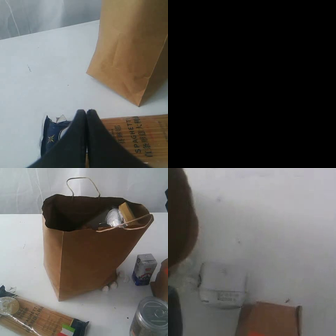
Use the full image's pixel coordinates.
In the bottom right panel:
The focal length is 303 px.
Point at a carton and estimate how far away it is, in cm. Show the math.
Location: (222, 285)
Edge pixels: (199, 283), (245, 287)
Span in the image = sqrt((245 - 199)^2 + (287 - 283)^2) = 46 px
Physical span: about 4.7 cm
Distance = focal length * physical span / span in the image = 303 * 4.7 / 46 = 31.0 cm
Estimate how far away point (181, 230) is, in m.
0.192
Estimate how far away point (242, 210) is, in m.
0.443
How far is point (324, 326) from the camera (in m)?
0.405
